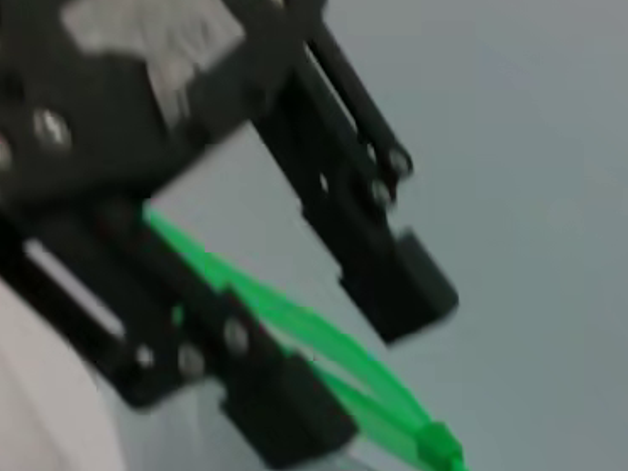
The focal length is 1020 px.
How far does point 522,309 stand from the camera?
18.70 inches

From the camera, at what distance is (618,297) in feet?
1.501

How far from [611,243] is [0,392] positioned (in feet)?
0.957

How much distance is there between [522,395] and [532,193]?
0.096 meters

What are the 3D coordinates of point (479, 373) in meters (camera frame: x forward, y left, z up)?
(0.476, -0.078, -0.065)

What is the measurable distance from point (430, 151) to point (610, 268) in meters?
0.109

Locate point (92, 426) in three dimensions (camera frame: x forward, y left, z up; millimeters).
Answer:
(529, 113, -97)

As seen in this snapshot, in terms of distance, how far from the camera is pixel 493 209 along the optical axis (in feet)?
1.616

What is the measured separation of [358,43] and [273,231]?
0.109 meters

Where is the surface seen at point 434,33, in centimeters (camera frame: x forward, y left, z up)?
(52.8, -6.2, 10.4)

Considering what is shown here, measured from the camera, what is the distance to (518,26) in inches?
20.04

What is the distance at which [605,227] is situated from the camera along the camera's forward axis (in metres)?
0.467

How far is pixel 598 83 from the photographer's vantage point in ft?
1.591

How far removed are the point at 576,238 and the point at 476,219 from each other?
0.164ft

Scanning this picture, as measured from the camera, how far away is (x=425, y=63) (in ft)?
1.727

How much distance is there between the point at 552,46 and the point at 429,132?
7.3 cm

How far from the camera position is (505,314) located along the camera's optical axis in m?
0.478

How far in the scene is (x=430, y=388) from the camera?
0.485 metres
